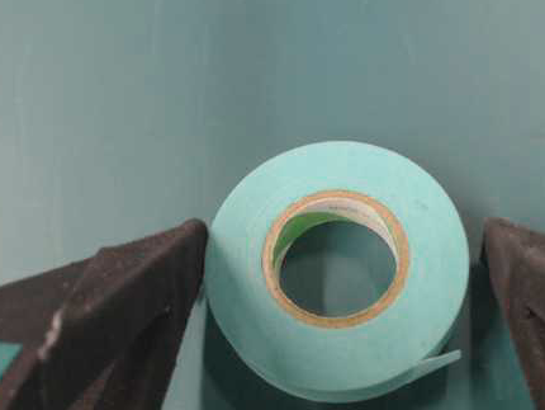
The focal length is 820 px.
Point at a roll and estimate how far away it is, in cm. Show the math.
Position in the image: (365, 354)
Edges: (336, 142), (336, 401)
Span in pixels = 401 - 142 = 259 px
True span ≈ 5.4 cm
Depth = focal length · true span / span in pixels = 820 · 5.4 / 259 = 17.1 cm
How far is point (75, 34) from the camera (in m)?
0.208
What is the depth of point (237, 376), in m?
0.167
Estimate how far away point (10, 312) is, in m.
0.098
